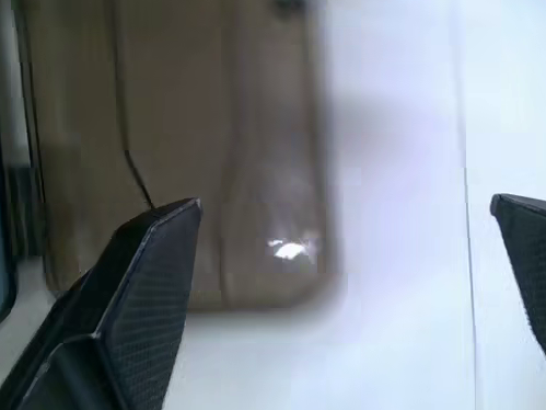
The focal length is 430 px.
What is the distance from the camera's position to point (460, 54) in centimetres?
26.9

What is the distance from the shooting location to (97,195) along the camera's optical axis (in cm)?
13.4

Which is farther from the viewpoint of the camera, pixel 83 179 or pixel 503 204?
pixel 83 179

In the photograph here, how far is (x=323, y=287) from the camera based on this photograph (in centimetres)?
19.0

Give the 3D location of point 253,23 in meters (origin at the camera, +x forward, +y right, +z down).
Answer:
(0.166, -0.008, -0.071)

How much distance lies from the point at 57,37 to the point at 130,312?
0.331 ft

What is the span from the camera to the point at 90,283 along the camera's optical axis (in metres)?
0.066

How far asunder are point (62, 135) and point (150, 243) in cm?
7.5

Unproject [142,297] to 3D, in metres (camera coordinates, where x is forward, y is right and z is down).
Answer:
(0.069, -0.020, 0.015)

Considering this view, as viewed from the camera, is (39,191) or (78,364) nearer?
(78,364)

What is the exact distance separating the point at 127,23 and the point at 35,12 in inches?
1.03

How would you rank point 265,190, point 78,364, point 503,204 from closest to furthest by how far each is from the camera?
point 78,364, point 503,204, point 265,190

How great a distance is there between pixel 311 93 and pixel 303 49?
0.062ft

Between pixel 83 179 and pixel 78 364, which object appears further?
pixel 83 179

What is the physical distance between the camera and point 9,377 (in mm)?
56

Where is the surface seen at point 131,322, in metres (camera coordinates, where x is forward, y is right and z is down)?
(0.066, -0.021, 0.018)

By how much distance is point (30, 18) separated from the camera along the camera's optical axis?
0.125 metres

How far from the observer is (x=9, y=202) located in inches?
4.88

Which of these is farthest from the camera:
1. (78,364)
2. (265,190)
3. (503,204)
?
(265,190)

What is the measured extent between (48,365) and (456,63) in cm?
27.8

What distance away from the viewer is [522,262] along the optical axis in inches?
3.46

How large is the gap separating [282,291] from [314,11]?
121mm

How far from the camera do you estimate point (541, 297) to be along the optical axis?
81 millimetres
